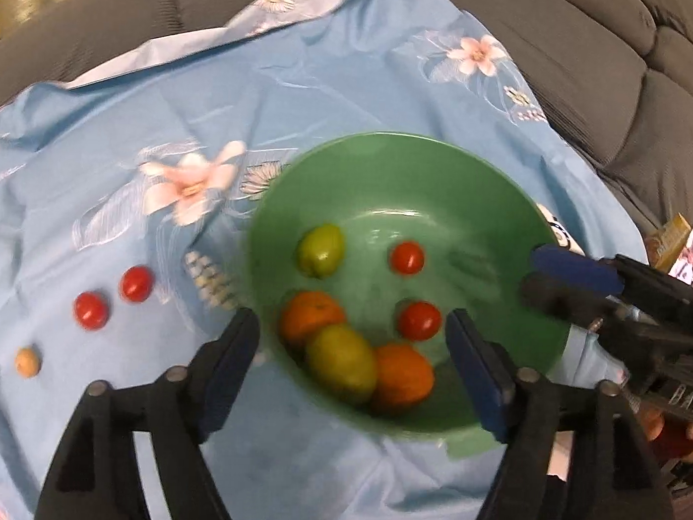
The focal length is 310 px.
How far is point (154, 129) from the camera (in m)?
0.286
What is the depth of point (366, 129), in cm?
34.5
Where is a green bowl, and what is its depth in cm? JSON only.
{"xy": [386, 188], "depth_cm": 24.7}
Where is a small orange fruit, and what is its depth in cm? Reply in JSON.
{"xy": [406, 376], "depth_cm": 15.5}
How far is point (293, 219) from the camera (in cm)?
20.5
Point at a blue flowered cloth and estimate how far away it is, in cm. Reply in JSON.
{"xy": [152, 165], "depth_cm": 22.3}
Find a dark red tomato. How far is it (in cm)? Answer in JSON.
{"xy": [419, 320], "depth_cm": 19.5}
